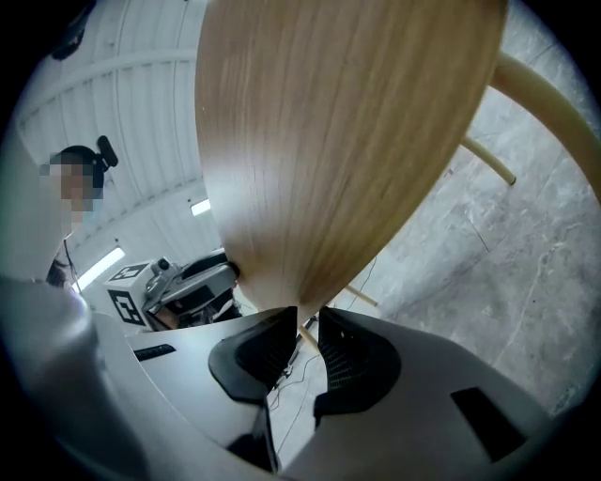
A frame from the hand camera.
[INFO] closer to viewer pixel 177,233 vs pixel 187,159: pixel 187,159
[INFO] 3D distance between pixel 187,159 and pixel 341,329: 2758 millimetres
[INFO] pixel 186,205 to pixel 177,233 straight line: 592 millimetres
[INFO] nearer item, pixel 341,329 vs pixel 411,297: pixel 341,329
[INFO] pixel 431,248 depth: 534 millimetres
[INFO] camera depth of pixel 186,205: 2011 millimetres
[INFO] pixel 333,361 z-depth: 77 millimetres
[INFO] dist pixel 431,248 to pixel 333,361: 727 millimetres
